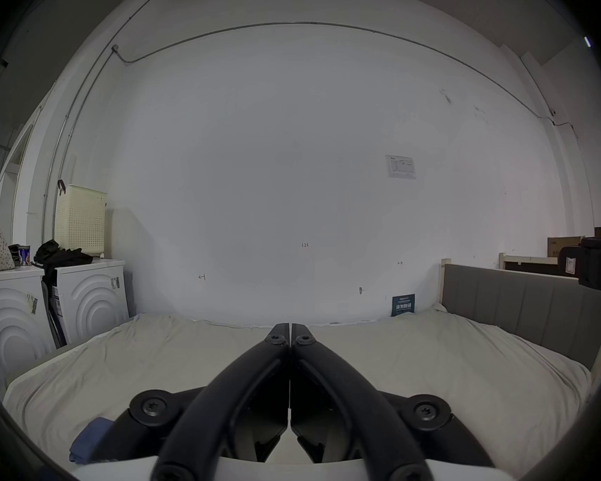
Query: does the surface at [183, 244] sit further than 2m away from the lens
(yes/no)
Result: No.
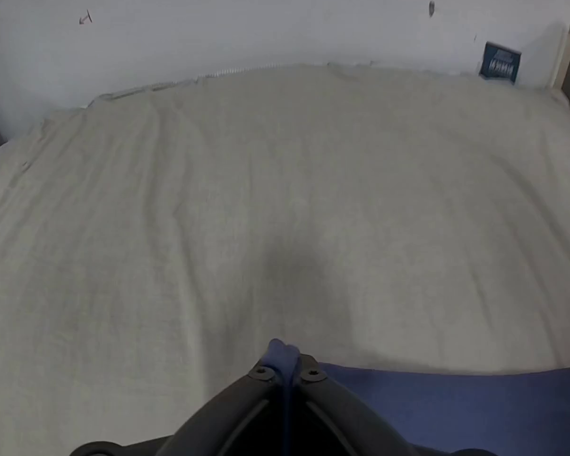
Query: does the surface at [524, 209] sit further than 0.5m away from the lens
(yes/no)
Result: No.
